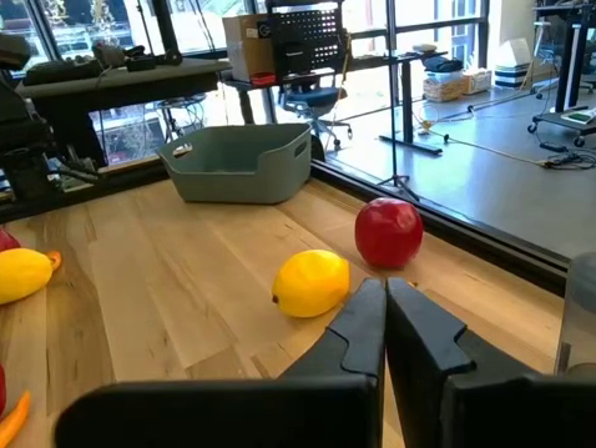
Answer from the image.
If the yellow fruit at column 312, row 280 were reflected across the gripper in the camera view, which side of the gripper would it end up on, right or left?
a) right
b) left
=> a
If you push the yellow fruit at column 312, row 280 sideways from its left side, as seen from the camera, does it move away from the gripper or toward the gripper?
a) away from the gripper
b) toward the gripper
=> b
